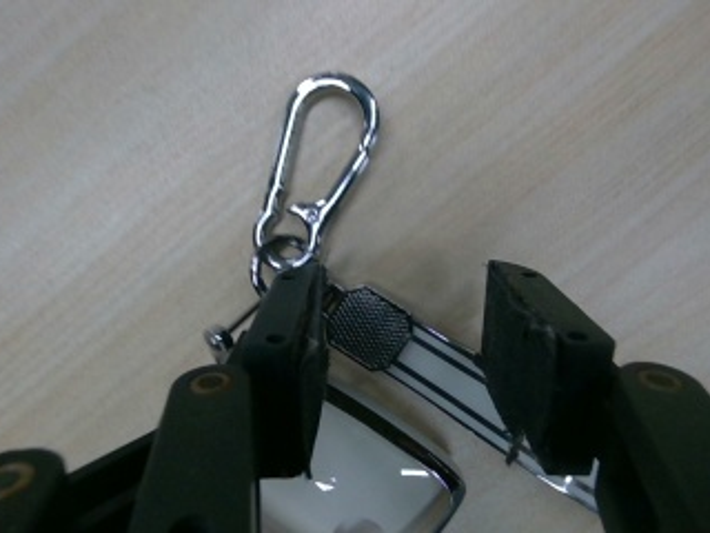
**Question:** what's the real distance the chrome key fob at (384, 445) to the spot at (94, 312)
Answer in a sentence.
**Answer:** I'd say 0.078 m.

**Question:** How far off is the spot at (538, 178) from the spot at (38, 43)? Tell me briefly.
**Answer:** Close to 0.118 m.

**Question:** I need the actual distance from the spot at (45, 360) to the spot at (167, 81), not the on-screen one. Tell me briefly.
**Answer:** 0.072 m or so.

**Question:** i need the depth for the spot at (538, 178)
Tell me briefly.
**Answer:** Estimated at 0.116 m.

